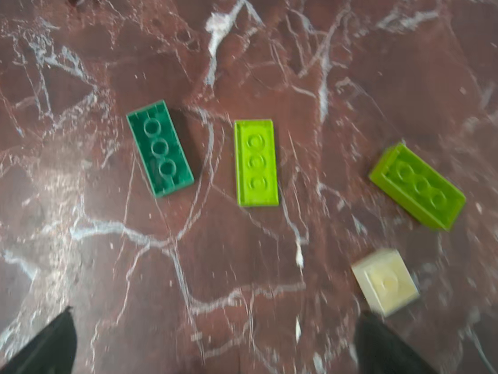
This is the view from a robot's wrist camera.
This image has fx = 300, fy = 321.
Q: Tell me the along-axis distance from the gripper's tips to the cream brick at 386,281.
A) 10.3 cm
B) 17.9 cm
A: A
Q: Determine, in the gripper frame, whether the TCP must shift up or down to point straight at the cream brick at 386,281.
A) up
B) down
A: B
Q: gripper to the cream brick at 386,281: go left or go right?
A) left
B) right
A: B
